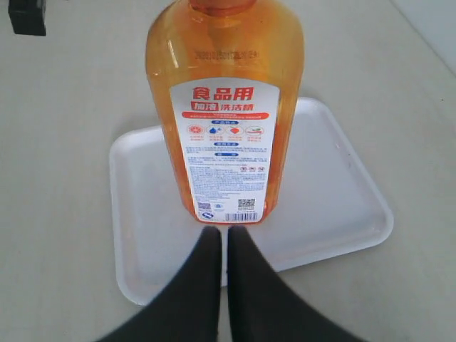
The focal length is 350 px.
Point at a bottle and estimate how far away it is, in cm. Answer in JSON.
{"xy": [225, 58], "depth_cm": 18.0}
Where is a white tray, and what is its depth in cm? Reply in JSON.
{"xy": [331, 213], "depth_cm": 35.4}
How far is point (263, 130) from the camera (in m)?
0.22
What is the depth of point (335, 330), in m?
0.06
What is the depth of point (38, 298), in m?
0.31
